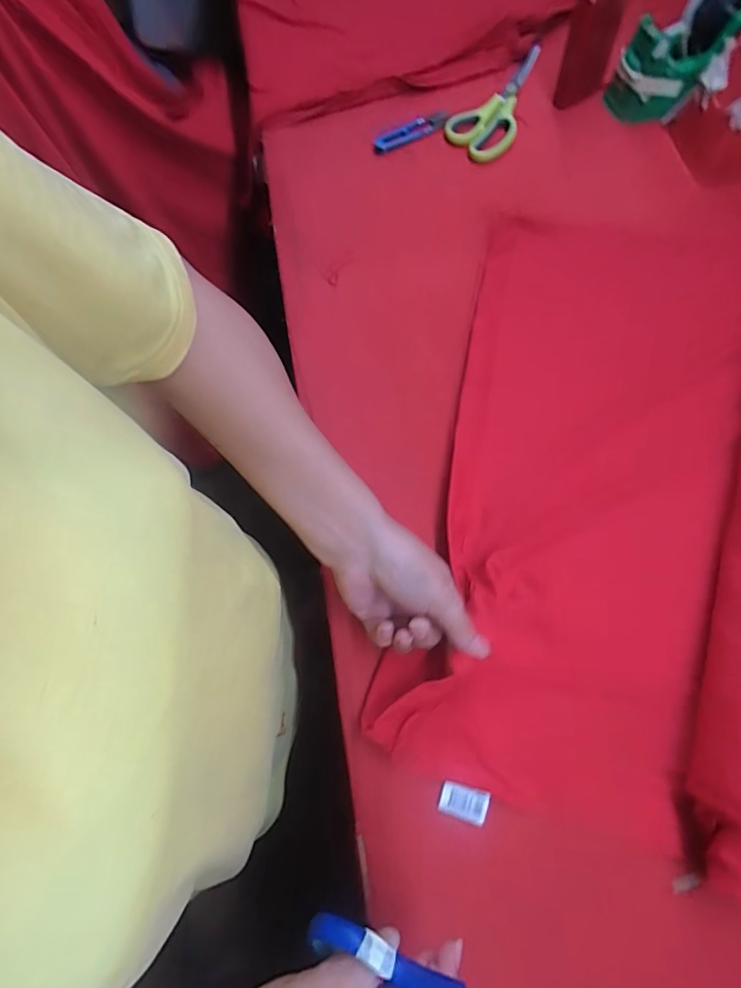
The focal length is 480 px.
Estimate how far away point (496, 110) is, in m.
0.535
